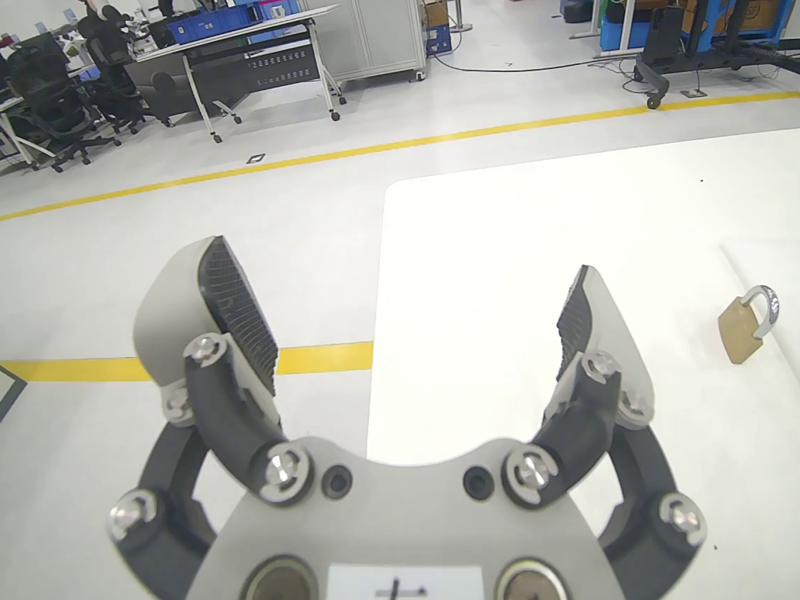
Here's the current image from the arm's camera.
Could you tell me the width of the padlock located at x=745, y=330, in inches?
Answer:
1.3 in
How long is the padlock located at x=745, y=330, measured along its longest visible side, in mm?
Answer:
59 mm
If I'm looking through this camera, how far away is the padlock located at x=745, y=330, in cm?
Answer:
24.8 cm
